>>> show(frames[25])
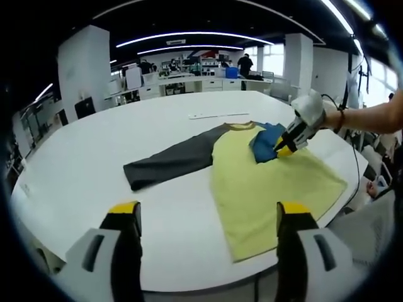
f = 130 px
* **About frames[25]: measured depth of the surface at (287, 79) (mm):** 2338
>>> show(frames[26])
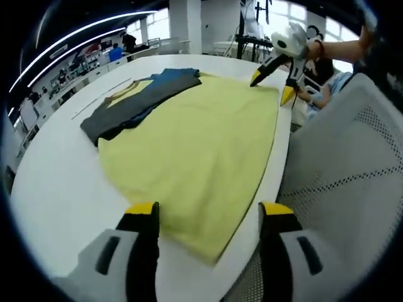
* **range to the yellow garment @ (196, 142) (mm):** 181
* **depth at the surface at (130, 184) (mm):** 136
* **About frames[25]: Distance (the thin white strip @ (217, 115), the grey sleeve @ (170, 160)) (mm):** 366
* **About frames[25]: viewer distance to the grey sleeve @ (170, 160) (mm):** 332
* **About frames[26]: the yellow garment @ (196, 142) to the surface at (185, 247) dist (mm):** 132
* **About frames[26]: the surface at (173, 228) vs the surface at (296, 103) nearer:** surface at (173, 228)
